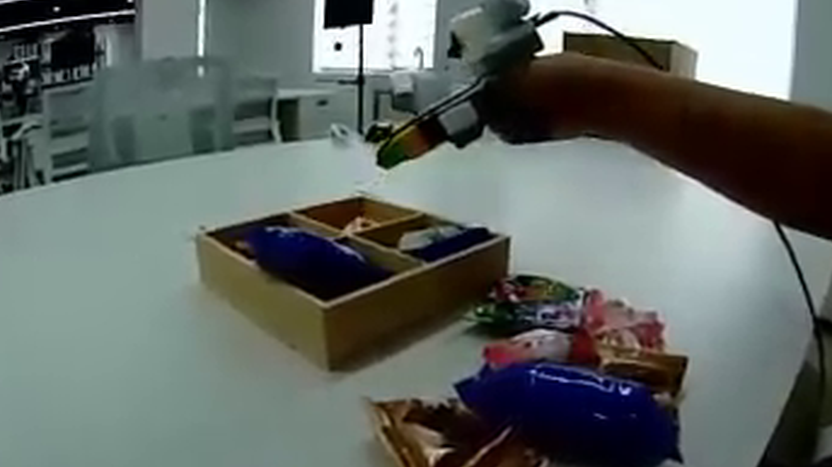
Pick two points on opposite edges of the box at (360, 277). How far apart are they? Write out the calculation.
Physical span ~ 23.3 cm
Opposite edges: (239, 306), (510, 243)
Span in the image = sqrt((510 - 239)**2 + (306 - 243)**2) = 278 px
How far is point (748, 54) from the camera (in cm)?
198.0
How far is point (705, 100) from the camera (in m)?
0.35
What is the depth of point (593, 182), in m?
0.91
